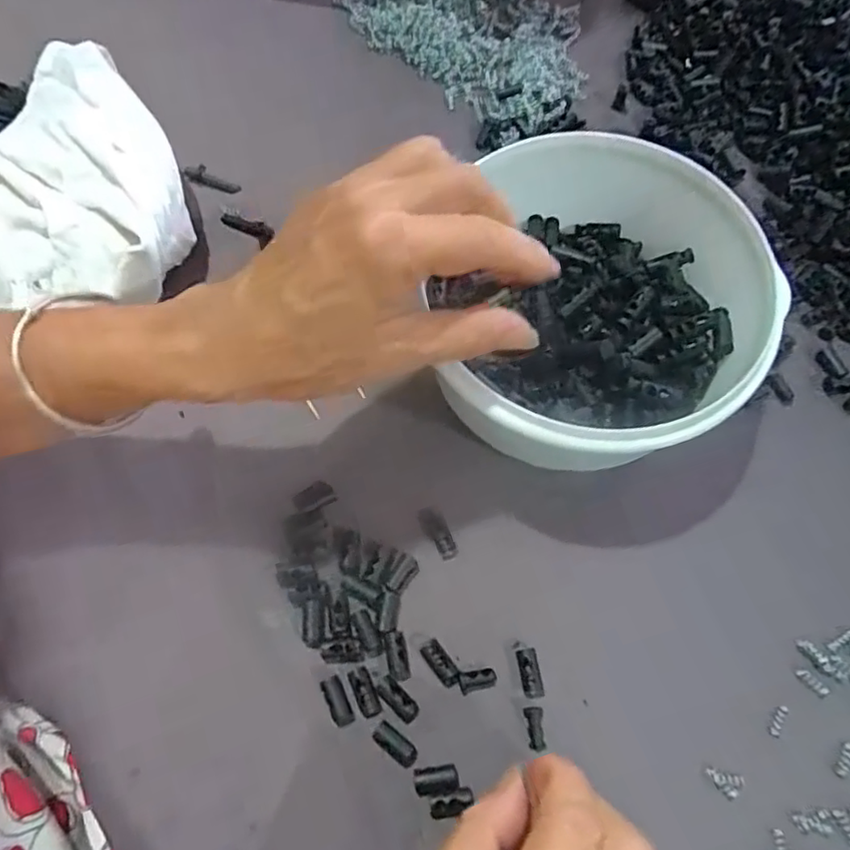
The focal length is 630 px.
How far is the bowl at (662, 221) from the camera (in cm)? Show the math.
Edges: (437, 370), (770, 370)
Real span ≈ 16.5 cm
Span in the image = 770 - 437 = 333 px
Depth = focal length × real span / span in the image = 630 × 16.5 / 333 = 31.2 cm
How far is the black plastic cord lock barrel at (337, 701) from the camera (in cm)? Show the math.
Edges: (328, 678), (346, 726)
Real span ≈ 2.3 cm
Span in the image = √((346 - 328)² + (726 - 678)²) = 51 px
Depth = focal length × real span / span in the image = 630 × 2.3 / 51 = 28.4 cm
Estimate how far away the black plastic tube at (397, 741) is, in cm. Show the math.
Edges: (375, 726), (415, 762)
Real span ≈ 2.3 cm
Span in the image = √((415 - 375)² + (762 - 726)²) = 54 px
Depth = focal length × real span / span in the image = 630 × 2.3 / 54 = 26.8 cm
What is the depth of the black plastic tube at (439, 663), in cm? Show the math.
Edges: (425, 641), (456, 684)
Real span ≈ 2.4 cm
Span in the image = √((456 - 425)² + (684 - 641)²) = 53 px
Depth = focal length × real span / span in the image = 630 × 2.4 / 53 = 28.5 cm
